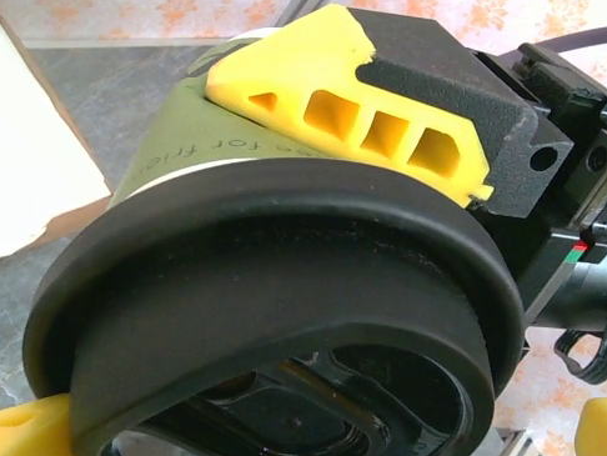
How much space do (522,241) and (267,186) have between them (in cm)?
7.9

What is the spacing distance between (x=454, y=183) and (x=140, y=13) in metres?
0.63

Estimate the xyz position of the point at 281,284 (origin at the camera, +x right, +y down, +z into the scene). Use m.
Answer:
(-0.003, 0.007, 0.065)

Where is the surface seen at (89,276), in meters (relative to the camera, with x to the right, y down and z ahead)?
(-0.031, 0.007, 0.072)

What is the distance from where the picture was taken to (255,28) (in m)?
0.78

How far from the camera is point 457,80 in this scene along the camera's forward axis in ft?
0.31

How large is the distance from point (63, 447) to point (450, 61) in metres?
0.10

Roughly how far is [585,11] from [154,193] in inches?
24.04

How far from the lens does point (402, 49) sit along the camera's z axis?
0.334ft

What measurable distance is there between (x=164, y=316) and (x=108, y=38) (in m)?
0.66

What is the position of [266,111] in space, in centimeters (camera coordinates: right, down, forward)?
(-0.8, -2.5, 10.5)

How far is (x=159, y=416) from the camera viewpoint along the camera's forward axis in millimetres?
77

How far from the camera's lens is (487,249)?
76 millimetres

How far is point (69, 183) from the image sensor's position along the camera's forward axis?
0.45m

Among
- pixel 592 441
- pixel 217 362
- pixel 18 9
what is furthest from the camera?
pixel 18 9

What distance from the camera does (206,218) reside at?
0.07 metres

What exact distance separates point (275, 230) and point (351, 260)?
0.01 metres

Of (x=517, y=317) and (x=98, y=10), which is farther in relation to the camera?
(x=98, y=10)

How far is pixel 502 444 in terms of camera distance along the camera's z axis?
0.68m

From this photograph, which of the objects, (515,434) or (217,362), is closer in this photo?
(217,362)

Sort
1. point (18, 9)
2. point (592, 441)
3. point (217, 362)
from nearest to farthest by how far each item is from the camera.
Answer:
point (217, 362) → point (592, 441) → point (18, 9)

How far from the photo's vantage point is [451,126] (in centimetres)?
9.8

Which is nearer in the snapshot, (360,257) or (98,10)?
(360,257)
